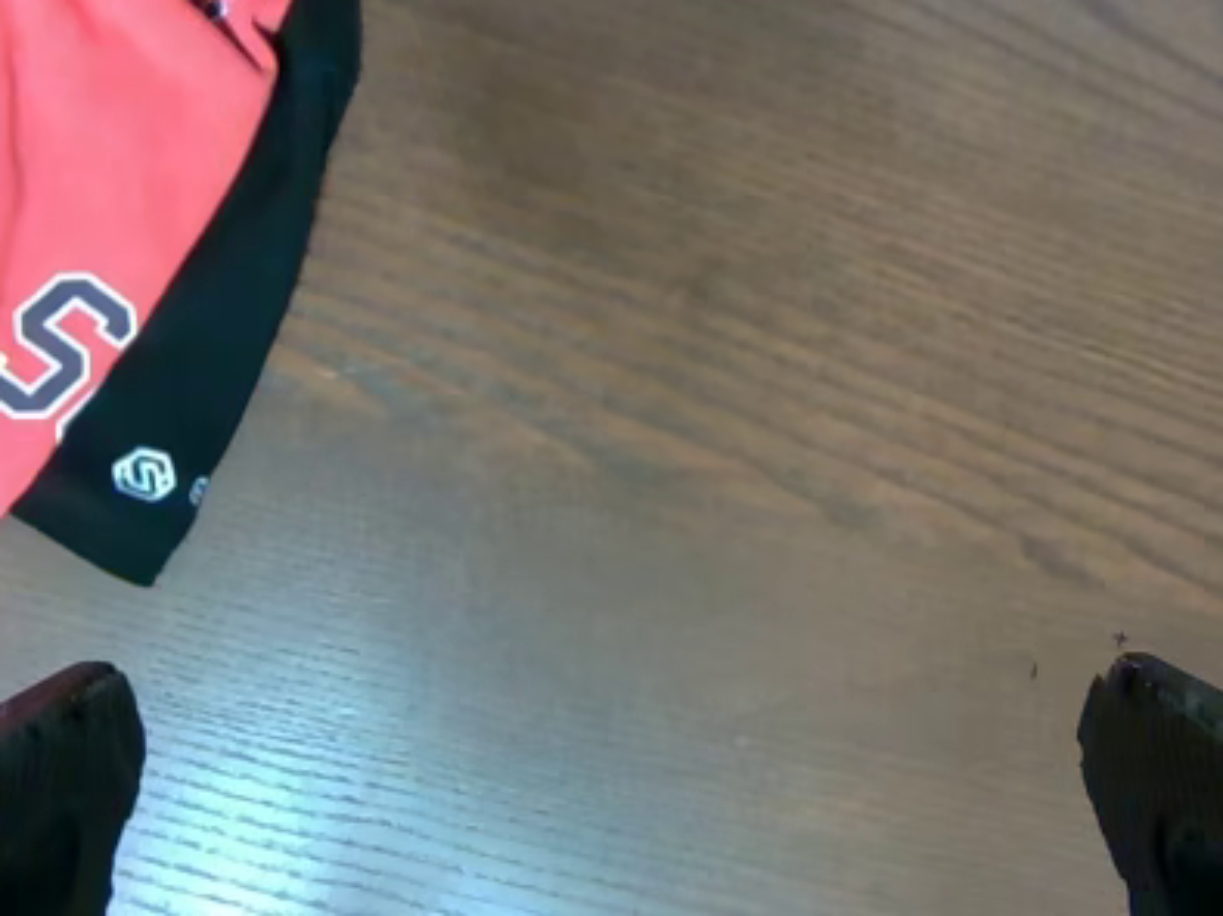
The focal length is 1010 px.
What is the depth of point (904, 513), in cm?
37.7
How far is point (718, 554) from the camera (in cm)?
36.4
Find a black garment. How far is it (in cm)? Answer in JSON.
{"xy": [122, 482], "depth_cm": 32.4}
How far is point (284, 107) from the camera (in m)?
0.34
